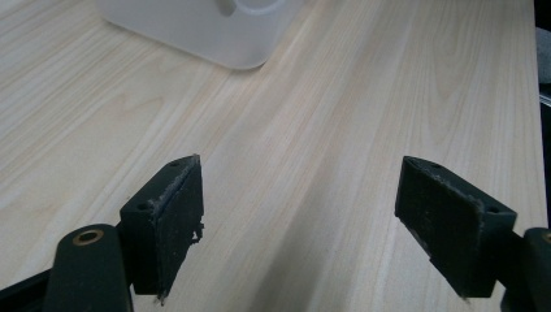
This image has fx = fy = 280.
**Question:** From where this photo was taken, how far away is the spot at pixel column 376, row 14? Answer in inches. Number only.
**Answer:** 9.3

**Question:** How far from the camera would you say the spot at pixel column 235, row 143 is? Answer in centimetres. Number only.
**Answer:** 16.4

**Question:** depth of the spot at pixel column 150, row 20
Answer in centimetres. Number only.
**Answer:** 18.2

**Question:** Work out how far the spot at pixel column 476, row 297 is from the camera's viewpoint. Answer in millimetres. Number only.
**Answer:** 71

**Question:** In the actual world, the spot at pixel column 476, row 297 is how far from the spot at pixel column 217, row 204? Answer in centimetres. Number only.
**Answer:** 11.0

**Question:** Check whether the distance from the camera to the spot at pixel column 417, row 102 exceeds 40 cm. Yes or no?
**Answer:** No.

